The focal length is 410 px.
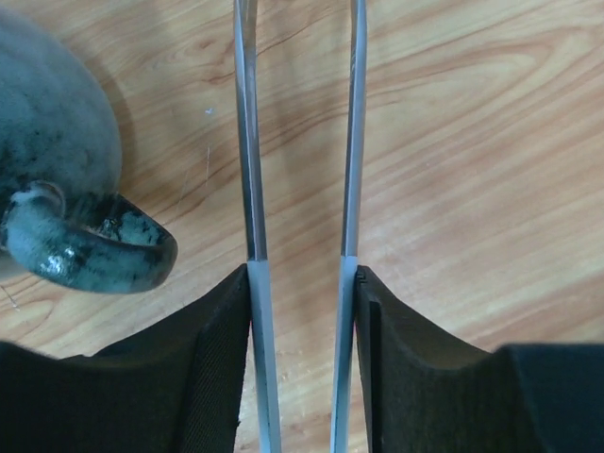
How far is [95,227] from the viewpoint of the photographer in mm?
157

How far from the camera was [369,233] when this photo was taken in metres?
0.183

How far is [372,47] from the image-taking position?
0.574 feet

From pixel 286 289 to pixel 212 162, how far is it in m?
0.066

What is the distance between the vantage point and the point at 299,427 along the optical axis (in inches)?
7.63

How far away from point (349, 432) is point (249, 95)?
0.536 feet

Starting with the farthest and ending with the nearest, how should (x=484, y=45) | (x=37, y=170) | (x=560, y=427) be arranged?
(x=484, y=45), (x=37, y=170), (x=560, y=427)

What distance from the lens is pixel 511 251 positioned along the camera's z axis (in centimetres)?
18.2

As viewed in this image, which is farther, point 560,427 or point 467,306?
point 467,306

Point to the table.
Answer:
(511, 142)

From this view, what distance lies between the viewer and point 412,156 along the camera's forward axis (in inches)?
7.05

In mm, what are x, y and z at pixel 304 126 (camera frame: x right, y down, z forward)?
(1, -44, 179)

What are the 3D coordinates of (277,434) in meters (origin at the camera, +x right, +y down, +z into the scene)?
(-0.011, 0.099, 0.194)

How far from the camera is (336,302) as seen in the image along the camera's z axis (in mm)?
187

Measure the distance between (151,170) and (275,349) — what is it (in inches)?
3.84

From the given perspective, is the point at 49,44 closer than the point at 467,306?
Yes

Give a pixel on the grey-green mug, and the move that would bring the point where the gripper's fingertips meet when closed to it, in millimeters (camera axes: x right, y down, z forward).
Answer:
(10,142), offset (-77, -41, -41)

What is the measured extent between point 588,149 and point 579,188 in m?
0.018

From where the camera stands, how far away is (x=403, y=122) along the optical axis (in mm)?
178
